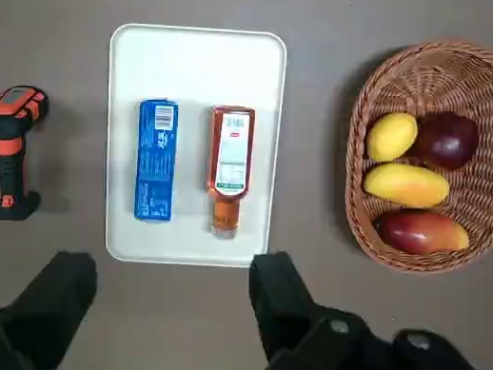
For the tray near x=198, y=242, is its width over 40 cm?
No.
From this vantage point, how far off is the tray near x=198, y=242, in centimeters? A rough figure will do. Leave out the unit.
61
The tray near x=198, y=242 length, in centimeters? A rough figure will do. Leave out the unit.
38
